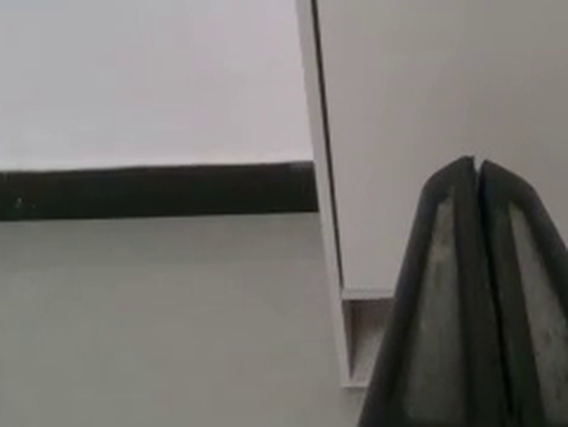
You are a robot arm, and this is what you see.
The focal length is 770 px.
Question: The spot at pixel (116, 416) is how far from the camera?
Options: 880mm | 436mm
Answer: 880mm

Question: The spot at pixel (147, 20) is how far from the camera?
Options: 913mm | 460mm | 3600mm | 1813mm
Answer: 913mm

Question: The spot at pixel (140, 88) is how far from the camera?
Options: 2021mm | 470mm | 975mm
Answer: 975mm

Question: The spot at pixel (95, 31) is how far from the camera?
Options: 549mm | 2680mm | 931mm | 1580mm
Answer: 931mm

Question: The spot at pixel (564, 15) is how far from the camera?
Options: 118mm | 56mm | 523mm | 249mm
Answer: 523mm

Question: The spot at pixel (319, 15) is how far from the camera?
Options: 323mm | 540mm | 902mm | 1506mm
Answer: 540mm

